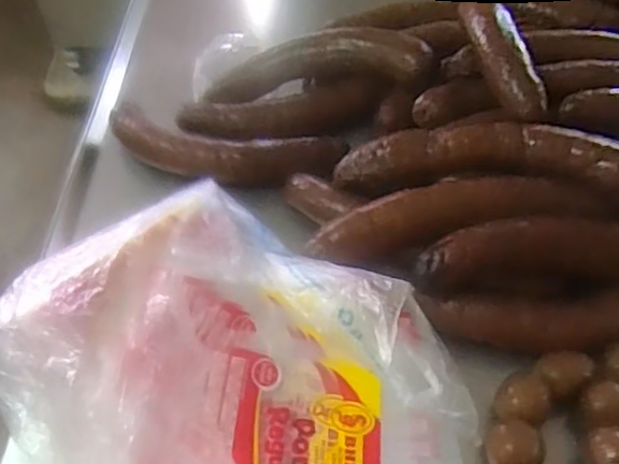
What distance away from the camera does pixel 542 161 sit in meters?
0.498

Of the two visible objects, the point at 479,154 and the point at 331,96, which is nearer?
the point at 479,154

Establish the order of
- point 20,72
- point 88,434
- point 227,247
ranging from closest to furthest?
point 88,434 < point 227,247 < point 20,72

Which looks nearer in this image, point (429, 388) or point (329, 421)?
point (429, 388)

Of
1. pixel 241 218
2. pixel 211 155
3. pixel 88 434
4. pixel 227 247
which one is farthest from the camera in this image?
pixel 211 155

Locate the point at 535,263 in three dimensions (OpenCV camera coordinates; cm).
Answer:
(16.0, 2.2, 47.3)

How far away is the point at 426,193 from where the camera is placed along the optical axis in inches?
19.40

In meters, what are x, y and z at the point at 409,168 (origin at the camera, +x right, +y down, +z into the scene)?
(0.079, -0.050, 0.523)

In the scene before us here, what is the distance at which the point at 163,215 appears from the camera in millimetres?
480

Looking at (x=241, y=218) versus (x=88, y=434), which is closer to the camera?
(x=88, y=434)

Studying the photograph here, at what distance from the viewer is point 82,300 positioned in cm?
42.9

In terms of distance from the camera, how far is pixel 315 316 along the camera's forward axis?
403mm

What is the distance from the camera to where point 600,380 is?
44.5 centimetres

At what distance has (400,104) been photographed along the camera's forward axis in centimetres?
62.8

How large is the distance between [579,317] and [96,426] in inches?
13.24

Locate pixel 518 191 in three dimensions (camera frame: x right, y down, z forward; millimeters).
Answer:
(152, -29, 488)

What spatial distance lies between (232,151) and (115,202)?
0.419 ft

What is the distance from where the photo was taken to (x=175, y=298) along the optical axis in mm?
427

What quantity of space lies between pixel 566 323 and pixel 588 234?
0.065 metres

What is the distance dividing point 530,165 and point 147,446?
33.5 cm

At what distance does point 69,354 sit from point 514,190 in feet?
1.081

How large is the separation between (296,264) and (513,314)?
16.2 cm

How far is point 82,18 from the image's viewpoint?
2069 mm
